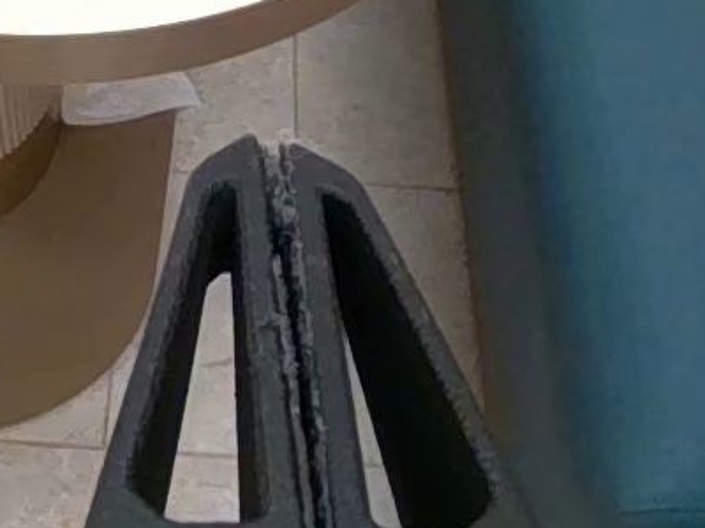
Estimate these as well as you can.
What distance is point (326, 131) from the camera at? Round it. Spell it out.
one hundred twenty-nine centimetres
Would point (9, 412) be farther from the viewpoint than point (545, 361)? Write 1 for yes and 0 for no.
1
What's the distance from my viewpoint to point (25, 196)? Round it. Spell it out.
one hundred twelve centimetres
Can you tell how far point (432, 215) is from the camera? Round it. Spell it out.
one hundred twenty-four centimetres
